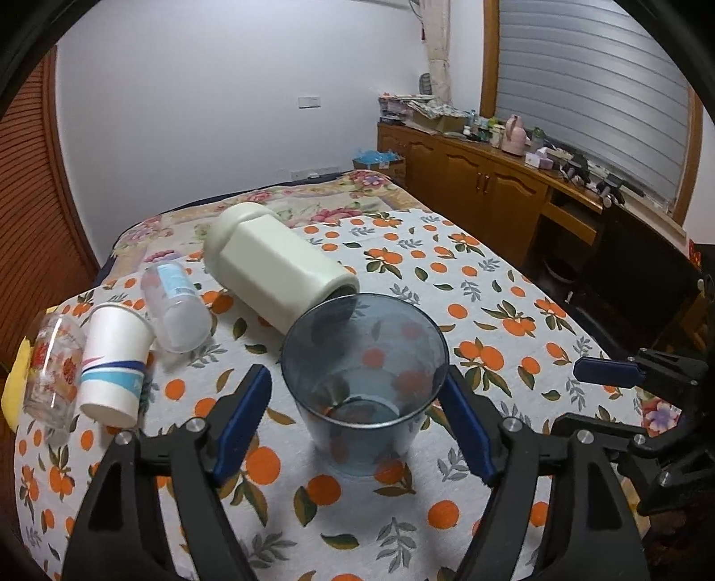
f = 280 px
How far off is the spot at pixel (402, 160) from the spot at pixel (313, 133)?
A: 0.4 m
B: 0.3 m
C: 0.7 m
Answer: C
Could you estimate how far the spot at pixel (380, 161) is from the camera?
A: 3.0 m
B: 1.0 m
C: 1.8 m
D: 0.6 m
Answer: C
how far apart the spot at pixel (380, 161) and the spot at pixel (426, 118)
A: 0.5 m
B: 0.3 m
C: 1.4 m
D: 0.8 m
Answer: A
